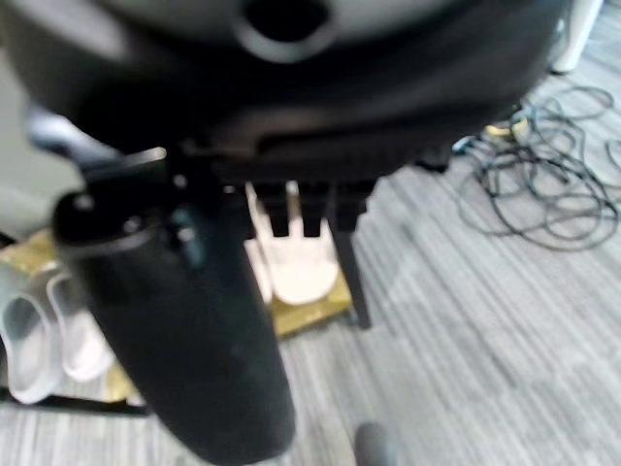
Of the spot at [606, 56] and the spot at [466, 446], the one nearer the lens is the spot at [466, 446].
